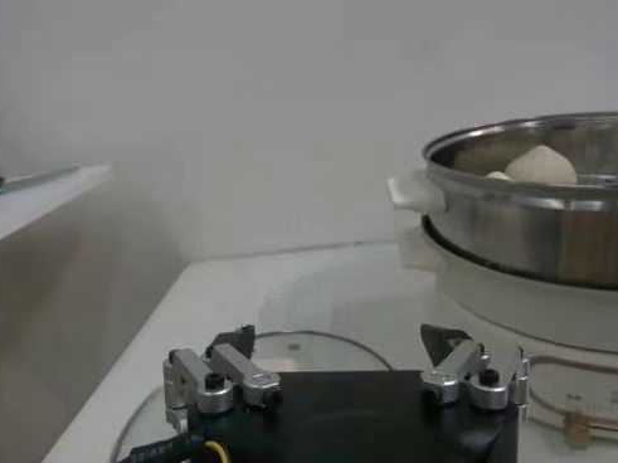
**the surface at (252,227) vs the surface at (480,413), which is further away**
Between the surface at (252,227) and the surface at (480,413), the object deeper in the scene is the surface at (252,227).

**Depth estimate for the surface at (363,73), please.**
The photo places the surface at (363,73) at a depth of 0.645 meters.

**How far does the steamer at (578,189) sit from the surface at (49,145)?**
The estimated distance from the steamer at (578,189) to the surface at (49,145) is 0.777 meters.

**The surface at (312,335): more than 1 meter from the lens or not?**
No.

